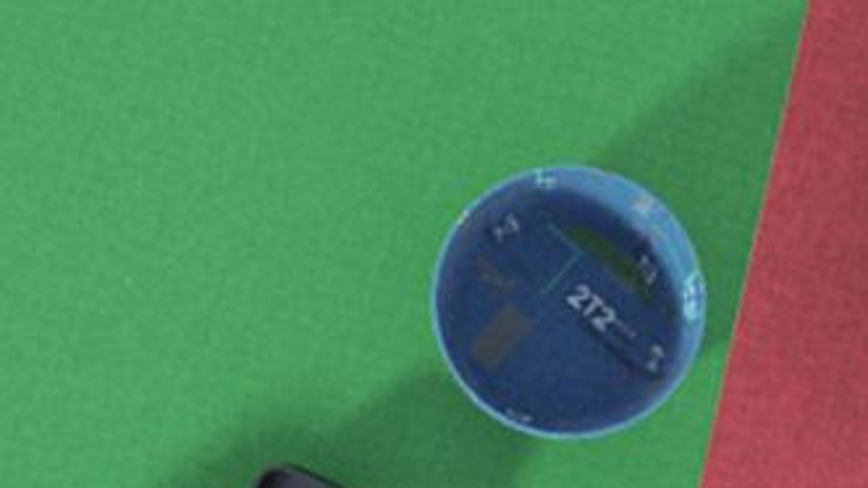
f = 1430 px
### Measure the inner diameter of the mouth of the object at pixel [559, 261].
12.5 cm.

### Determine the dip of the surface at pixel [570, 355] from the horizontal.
0 deg.

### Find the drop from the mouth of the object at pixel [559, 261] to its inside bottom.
10.2 cm.

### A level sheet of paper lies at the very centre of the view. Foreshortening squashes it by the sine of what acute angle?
81 deg.

